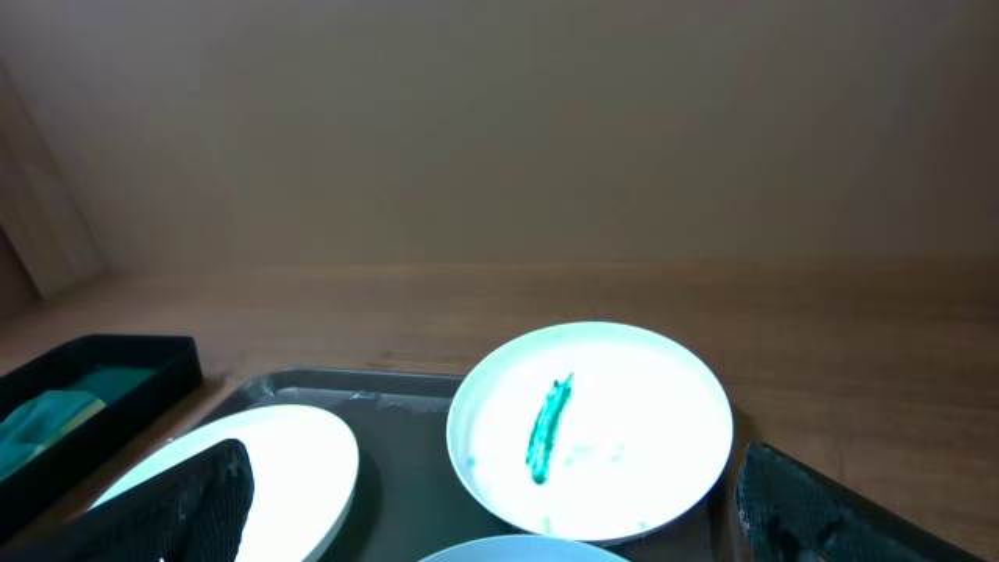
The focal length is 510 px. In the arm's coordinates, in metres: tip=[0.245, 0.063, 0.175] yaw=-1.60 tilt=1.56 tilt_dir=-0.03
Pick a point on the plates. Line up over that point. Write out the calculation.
Plates: at (626, 422)
Where the gripper would land: below the picture
Offset right in the picture: about 0.063 m
Offset up in the picture: about 0.201 m
Picture right, in the arm's axes = (cos(yaw), sin(yaw)) = (cos(-1.60), sin(-1.60)) = (-0.029, -1.000)
Picture up, in the arm's axes = (-sin(yaw), cos(yaw)) = (1.000, -0.029)
Move = offset right * picture right + offset up * picture up = 0.063 * (-0.029, -1.000) + 0.201 * (1.000, -0.029) = (0.199, -0.069) m
Goal = tip + move = (0.245, 0.063) + (0.199, -0.069) = (0.444, -0.006) m
Distance to move = sqrt(0.199^2 + (-0.069)^2) = 0.211 m
Lined up before the move (within 0.02 m)? 0.211 >= 0.02, so no
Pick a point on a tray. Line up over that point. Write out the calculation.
Tray: at (403, 420)
Where the gripper would land: below the picture
Offset right in the picture: about -0.102 m
Offset up in the picture: about 0.244 m
Picture right, in the arm's axes = (cos(yaw), sin(yaw)) = (cos(-1.60), sin(-1.60)) = (-0.029, -1.000)
Picture up, in the arm's axes = (-sin(yaw), cos(yaw)) = (1.000, -0.029)
Move = offset right * picture right + offset up * picture up = -0.102 * (-0.029, -1.000) + 0.244 * (1.000, -0.029) = (0.247, 0.095) m
Goal = tip + move = (0.245, 0.063) + (0.247, 0.095) = (0.492, 0.158) m
Distance to move = sqrt(0.247^2 + 0.095^2) = 0.265 m
Lined up before the move (within 0.02 m)? 0.265 >= 0.02, so no
